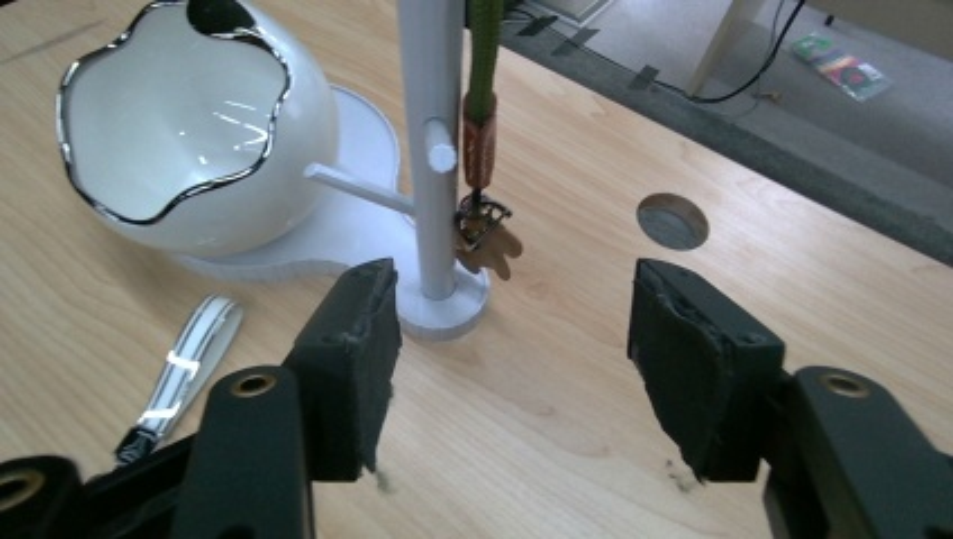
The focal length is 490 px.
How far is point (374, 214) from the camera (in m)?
0.301
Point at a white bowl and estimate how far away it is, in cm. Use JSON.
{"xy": [196, 113], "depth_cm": 28.8}
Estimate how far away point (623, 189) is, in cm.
34.6
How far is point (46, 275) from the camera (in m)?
0.280
